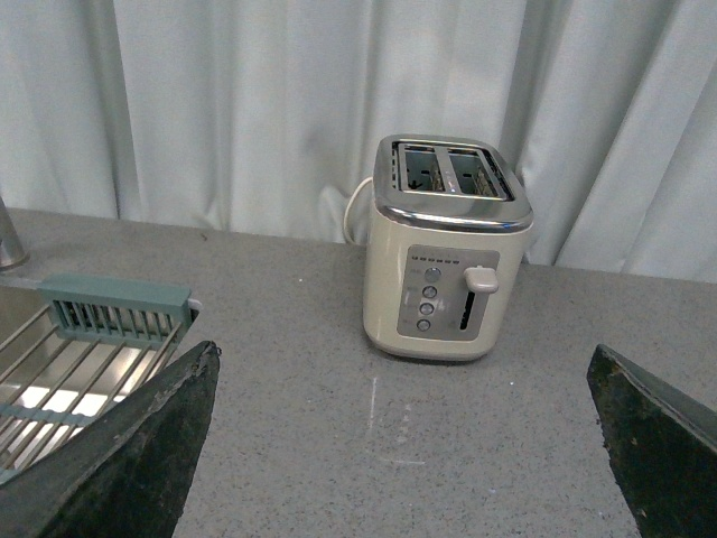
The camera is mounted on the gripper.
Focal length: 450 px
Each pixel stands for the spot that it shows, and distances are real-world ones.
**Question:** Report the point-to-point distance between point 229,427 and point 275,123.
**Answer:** 15.9 inches

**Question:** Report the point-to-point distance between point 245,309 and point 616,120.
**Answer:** 20.9 inches

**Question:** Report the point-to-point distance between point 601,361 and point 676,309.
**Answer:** 25.5 inches

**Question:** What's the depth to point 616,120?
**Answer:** 22.5 inches

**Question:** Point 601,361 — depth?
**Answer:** 3.7 inches

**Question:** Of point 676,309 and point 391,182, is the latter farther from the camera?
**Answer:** no

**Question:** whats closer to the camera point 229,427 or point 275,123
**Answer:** point 229,427

